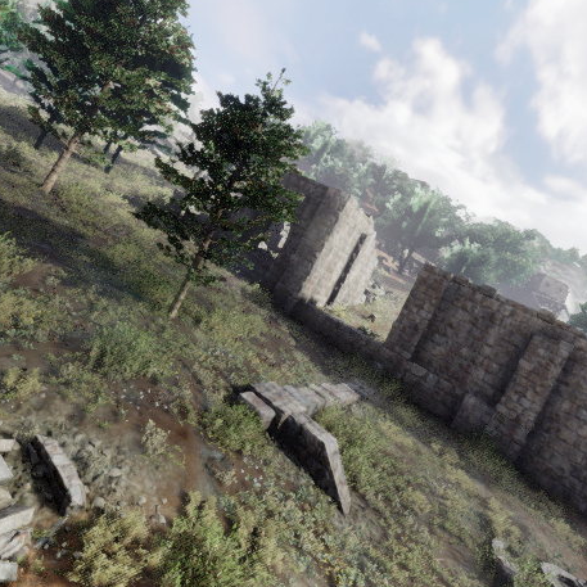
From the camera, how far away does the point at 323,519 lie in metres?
8.91

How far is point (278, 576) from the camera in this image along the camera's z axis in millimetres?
7026

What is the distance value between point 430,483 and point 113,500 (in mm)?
9447

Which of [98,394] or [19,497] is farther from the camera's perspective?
[98,394]

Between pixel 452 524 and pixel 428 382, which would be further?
pixel 428 382

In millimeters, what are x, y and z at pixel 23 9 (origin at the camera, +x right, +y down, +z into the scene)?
(-50271, -52943, 70025)

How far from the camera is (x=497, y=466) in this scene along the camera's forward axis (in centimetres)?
1530

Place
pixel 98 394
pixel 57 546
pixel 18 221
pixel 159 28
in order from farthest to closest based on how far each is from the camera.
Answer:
pixel 159 28, pixel 18 221, pixel 98 394, pixel 57 546

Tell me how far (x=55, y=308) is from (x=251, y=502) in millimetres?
6204

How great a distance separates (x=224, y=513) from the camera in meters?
7.40

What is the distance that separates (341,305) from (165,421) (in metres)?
20.9

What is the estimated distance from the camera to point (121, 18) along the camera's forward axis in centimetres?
1519

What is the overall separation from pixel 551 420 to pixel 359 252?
12783 mm

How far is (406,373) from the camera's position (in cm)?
1891

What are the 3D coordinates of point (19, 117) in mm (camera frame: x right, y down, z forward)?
(-22057, -14241, 31244)

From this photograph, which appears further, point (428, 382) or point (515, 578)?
point (428, 382)

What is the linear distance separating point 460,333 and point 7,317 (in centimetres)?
1643

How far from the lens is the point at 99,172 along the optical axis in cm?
2657

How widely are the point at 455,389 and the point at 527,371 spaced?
2861 millimetres

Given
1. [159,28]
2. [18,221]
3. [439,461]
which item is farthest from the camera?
[159,28]

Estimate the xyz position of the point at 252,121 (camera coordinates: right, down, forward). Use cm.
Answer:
(-121, -509, 1158)

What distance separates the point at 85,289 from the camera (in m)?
11.5

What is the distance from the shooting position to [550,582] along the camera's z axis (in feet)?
33.7
